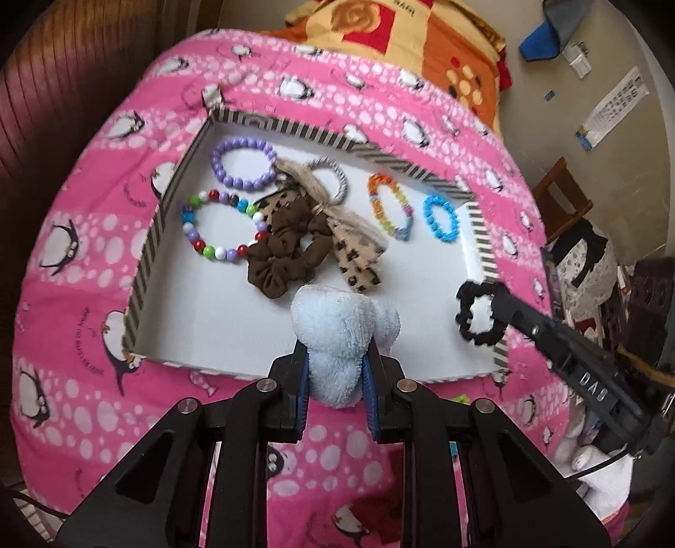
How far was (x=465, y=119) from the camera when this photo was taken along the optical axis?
0.409 meters

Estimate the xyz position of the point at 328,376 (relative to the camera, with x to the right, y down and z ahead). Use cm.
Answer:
(-0.2, 3.8, 9.3)

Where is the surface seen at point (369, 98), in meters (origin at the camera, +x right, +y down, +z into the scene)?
(0.054, -0.271, 0.328)

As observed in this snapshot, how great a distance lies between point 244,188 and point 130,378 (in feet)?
0.587

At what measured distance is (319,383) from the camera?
9.3 cm

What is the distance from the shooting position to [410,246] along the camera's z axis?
10.42 inches

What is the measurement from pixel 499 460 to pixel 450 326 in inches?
8.85

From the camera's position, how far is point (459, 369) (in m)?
0.237

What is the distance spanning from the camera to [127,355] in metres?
0.133

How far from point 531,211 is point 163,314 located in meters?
0.653

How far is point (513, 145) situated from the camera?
0.736m

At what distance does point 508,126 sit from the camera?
2.184 ft

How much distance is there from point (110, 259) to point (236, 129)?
0.170 meters

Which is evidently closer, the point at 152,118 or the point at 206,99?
the point at 152,118

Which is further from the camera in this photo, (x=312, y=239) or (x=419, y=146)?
(x=419, y=146)

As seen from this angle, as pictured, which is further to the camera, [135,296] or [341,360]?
[135,296]

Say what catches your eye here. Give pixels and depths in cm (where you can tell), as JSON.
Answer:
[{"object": "fluffy pale blue scrunchie", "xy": [341, 334], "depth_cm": 9.3}, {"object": "leopard bow", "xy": [355, 253], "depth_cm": 19.4}, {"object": "chair", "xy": [561, 203]}, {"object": "black scrunchie", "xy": [479, 314], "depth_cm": 26.6}, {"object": "multicolour bead bracelet", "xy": [219, 229]}, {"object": "brown scrunchie", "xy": [292, 253], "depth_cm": 18.6}]

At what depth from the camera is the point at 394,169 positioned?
0.273 meters
